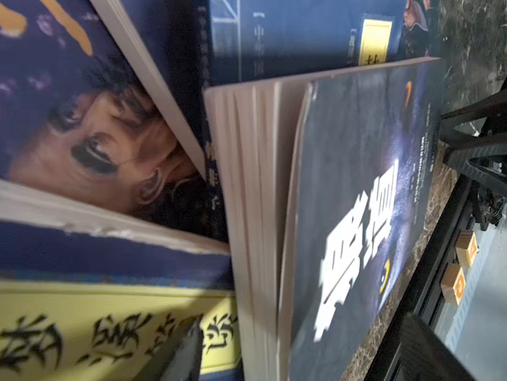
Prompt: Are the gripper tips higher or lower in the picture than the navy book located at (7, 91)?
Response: lower

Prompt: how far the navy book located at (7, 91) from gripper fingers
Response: 4.1 in

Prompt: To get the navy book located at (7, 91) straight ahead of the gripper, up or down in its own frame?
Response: up

